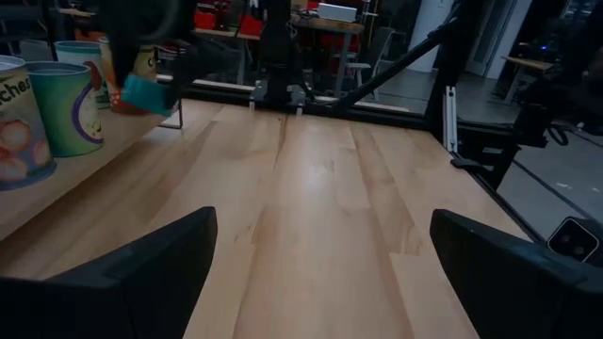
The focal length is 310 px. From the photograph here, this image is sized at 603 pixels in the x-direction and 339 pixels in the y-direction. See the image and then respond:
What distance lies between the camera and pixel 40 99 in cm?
28.6

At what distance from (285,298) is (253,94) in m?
0.52

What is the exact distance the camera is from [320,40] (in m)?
2.80

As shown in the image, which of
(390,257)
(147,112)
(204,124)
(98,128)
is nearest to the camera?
(390,257)

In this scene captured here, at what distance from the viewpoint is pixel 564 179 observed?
8.121ft

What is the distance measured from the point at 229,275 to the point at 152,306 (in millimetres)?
211

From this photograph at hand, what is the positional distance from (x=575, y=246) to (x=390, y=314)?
227 mm

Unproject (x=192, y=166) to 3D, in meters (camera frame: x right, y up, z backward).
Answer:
(-0.154, 0.008, -0.423)

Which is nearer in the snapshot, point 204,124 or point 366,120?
point 204,124

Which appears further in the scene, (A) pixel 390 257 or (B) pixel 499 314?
(A) pixel 390 257

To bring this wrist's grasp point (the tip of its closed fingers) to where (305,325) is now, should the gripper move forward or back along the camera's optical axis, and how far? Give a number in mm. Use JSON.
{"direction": "forward", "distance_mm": 126}

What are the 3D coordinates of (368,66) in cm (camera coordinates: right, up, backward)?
(58.2, 94.3, -270.9)

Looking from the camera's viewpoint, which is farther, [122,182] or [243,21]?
[243,21]

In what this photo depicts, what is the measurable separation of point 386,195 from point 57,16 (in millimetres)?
4141

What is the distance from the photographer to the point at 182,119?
57.1 centimetres

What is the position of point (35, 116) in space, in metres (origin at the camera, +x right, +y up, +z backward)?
(-0.233, 0.049, -0.262)

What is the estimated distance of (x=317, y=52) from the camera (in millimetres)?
2871

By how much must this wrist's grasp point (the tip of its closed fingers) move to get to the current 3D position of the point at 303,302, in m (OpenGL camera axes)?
(-0.010, -0.090, -0.144)

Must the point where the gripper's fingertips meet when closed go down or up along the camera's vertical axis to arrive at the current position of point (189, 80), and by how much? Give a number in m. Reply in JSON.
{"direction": "up", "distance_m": 0.124}

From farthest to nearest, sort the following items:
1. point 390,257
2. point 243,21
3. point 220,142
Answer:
point 243,21 > point 220,142 > point 390,257

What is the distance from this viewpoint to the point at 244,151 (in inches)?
19.18

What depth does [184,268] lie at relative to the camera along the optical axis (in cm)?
8.1

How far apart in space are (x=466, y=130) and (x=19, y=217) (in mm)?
737

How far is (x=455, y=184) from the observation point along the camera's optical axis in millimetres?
487

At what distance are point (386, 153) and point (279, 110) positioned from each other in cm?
26.7

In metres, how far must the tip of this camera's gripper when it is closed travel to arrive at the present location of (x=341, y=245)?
0.22

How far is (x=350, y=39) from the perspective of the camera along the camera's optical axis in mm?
2355
